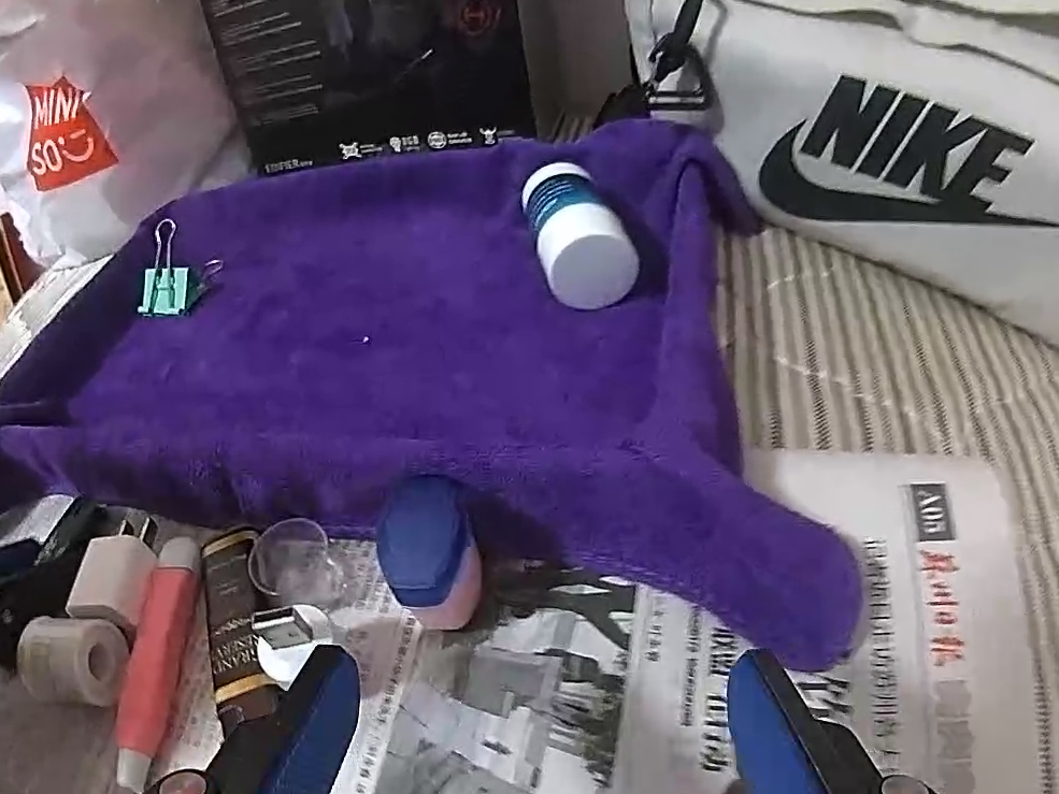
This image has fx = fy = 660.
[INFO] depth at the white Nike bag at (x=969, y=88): 17.7 centimetres
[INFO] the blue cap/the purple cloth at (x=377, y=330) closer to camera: The blue cap
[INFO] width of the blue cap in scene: 2.4 centimetres
